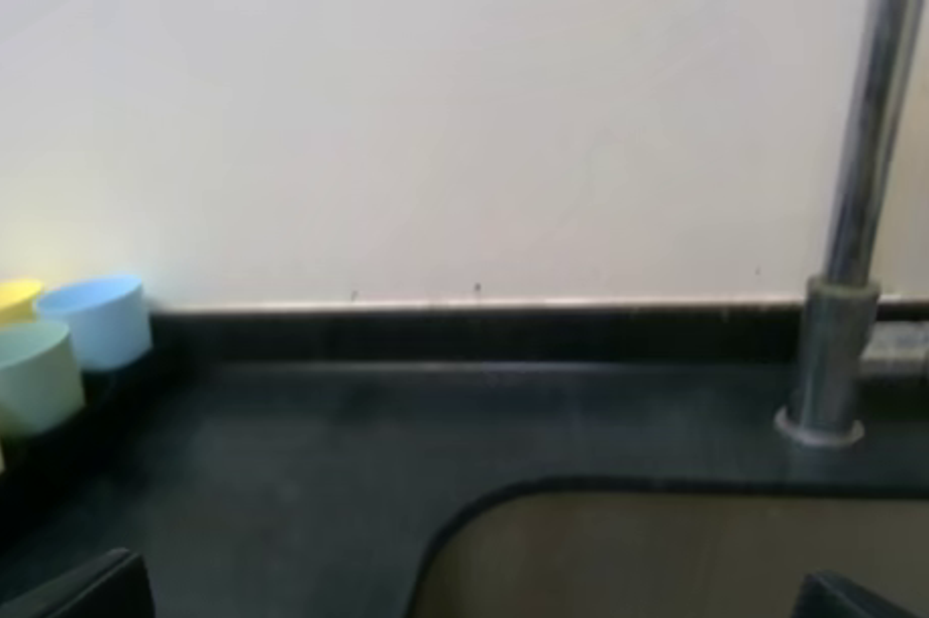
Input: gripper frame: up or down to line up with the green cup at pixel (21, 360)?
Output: Down
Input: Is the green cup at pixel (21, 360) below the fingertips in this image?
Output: No
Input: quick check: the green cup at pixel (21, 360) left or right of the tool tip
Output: Left
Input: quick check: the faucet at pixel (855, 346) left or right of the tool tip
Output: Right
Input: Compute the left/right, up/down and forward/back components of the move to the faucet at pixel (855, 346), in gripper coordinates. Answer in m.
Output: 0.200 meters to the right, 0.084 meters down, 0.252 meters forward
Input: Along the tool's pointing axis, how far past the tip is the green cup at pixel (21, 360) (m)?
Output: 0.267 meters
